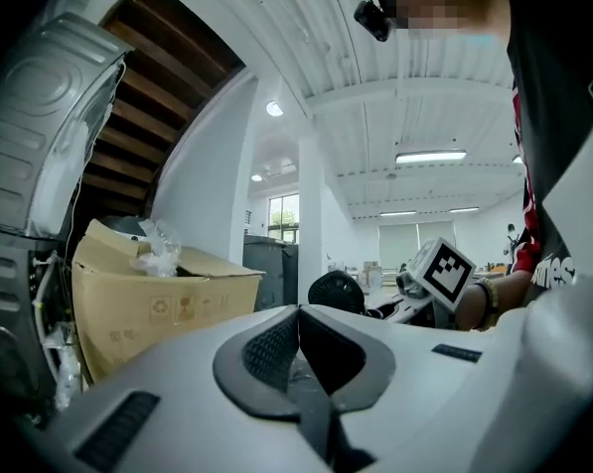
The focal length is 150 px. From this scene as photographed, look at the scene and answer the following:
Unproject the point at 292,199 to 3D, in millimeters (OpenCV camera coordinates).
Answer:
(-109, -1028, 4102)

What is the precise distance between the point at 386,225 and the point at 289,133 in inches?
173.52

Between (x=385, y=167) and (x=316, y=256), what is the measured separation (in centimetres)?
250.4

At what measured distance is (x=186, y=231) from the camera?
945 millimetres

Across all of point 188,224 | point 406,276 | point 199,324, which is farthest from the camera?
point 188,224

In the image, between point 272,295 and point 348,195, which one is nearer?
point 272,295

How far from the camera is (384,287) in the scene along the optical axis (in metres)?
4.714

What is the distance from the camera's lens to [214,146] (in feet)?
3.199

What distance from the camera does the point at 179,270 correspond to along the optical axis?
40.1 cm

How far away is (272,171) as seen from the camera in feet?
11.336

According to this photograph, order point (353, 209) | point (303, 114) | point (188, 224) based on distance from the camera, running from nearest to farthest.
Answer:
point (188, 224) < point (303, 114) < point (353, 209)

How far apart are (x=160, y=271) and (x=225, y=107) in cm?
152.7

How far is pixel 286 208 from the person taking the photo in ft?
13.585

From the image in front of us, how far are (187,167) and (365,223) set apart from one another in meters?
5.154

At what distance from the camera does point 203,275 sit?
1.168 feet

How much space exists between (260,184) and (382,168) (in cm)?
295.5

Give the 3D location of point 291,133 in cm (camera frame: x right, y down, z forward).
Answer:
(-8.2, -184.1, 235.2)

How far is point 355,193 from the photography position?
389.3 cm

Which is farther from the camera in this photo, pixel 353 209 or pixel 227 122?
pixel 353 209

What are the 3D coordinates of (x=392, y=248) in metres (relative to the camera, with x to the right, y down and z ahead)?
(3.323, 0.417, 4.677)

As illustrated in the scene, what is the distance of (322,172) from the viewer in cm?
160.8

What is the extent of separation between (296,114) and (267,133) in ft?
4.054

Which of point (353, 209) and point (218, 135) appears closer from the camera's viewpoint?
point (218, 135)
